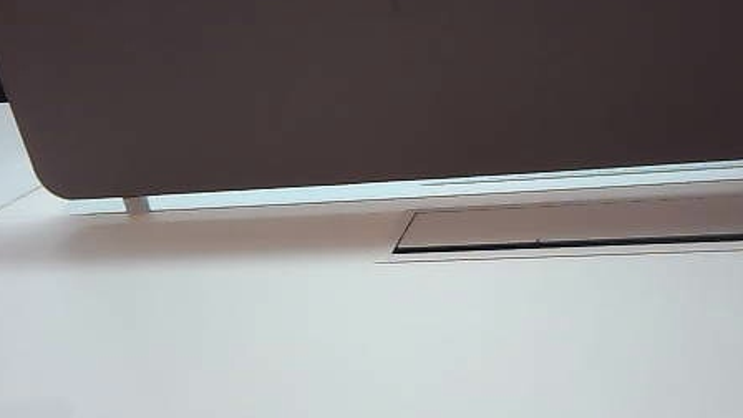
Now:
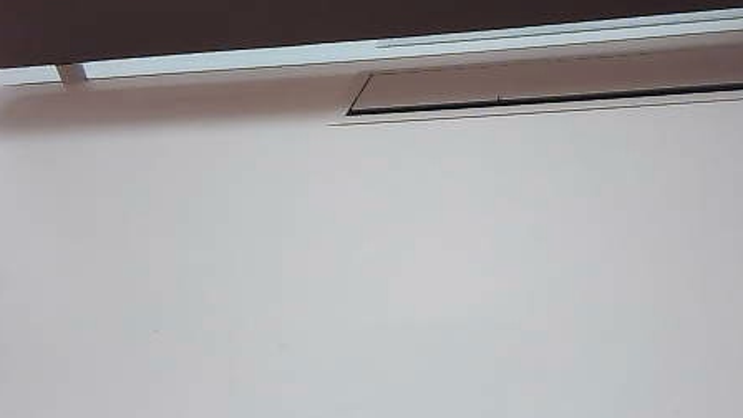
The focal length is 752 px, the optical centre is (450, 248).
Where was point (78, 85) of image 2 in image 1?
[143, 216]
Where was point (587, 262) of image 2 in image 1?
[627, 411]
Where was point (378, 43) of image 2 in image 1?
[422, 183]
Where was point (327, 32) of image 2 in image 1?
[375, 173]
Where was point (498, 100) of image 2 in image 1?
[536, 242]
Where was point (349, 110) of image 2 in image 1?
[395, 248]
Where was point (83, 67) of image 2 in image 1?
[148, 200]
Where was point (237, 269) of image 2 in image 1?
[289, 406]
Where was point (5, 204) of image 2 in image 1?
[71, 334]
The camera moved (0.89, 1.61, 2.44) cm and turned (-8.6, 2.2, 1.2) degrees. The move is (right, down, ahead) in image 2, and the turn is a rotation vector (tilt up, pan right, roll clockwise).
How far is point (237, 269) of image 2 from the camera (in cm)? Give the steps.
In image 1: (289, 406)
Lens distortion: small
Corrected for the turn = (289, 406) rotated by (8.6, -2.2, -1.2) degrees = (264, 295)
Parallax in x = 264 - 237 = 27 px
Pixels from centre = 264 - 450 = -186 px
Depth = (focal length · move right - pixels from centre · move ahead) / parallax = (752 · 0.89 - (-186) · 2.44) / 27 = (669.28 - (-453.84)) / 27 = 1123.12 / 27 = 41.6 cm
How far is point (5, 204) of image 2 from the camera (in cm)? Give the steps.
In image 1: (71, 334)
Lens distortion: small
Corrected for the turn = (71, 334) rotated by (8.6, -2.2, -1.2) degrees = (37, 230)
Parallax in x = 37 - 5 = 32 px
Pixels from centre = 37 - 450 = -413 px
Depth = (focal length · move right - pixels from centre · move ahead) / parallax = (752 · 0.89 - (-413) · 2.44) / 32 = (669.28 - (-1007.72)) / 32 = 1677 / 32 = 52.4 cm
